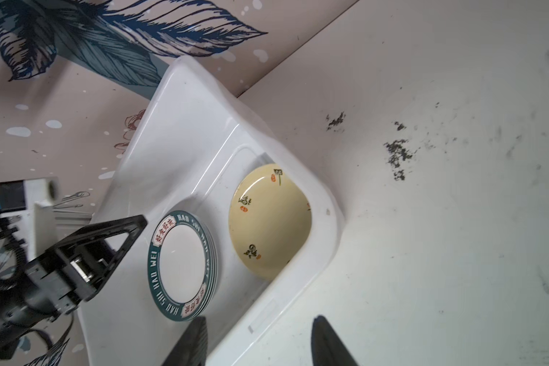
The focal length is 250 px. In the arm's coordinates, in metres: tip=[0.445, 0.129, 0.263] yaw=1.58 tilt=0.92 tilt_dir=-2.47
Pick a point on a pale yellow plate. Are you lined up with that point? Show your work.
Pale yellow plate: pixel (271, 209)
Going straight down, the gripper lands at: (388, 272)
Error right in the picture ≈ -0.145 m
Error up in the picture ≈ 0.077 m
Picture right, in the arm's axes = (cos(yaw), sin(yaw)) = (cos(1.58), sin(1.58)) = (-0.009, 1.000)
Picture up, in the arm's axes = (-sin(yaw), cos(yaw)) = (-1.000, -0.009)
Move = error right · picture right + error up · picture up = -0.145 · (-0.009, 1.000) + 0.077 · (-1.000, -0.009) = (-0.076, -0.146) m
New position = tip + move = (0.445, 0.129) + (-0.076, -0.146) = (0.369, -0.017) m
Distance to move = √((-0.076)² + (-0.146)²) = 0.165 m
Lined up (within 0.02 m)? 0.165 ≥ 0.02, so no
